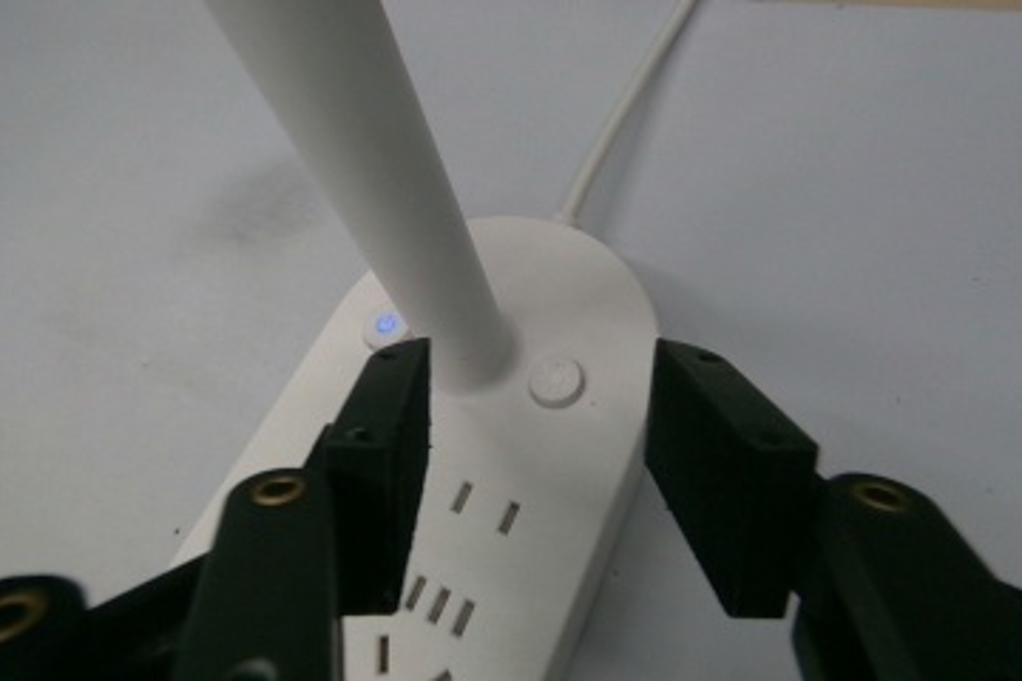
The round button less wide than 3 centimetres? (Y/N)
Y
Not the pixel distance, the real one: how far is the round button at (555, 381) from the stem at (376, 157) in cm? Reply in plain English.
I'd say 7.8 centimetres.
